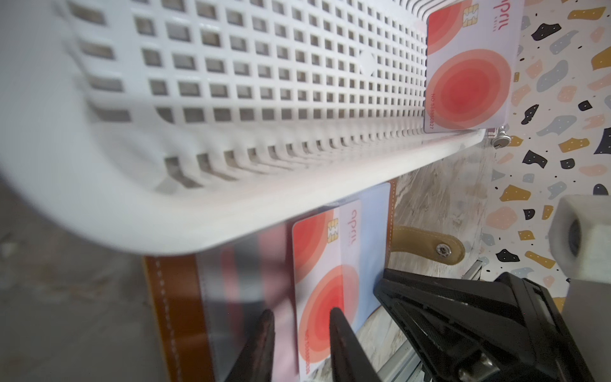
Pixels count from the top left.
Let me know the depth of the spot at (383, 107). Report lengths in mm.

146 mm

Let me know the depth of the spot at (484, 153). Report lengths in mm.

415 mm

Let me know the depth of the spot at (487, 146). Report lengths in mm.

425 mm

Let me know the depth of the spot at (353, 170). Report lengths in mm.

68 mm

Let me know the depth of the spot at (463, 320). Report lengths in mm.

129 mm

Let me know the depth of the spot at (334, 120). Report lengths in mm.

115 mm

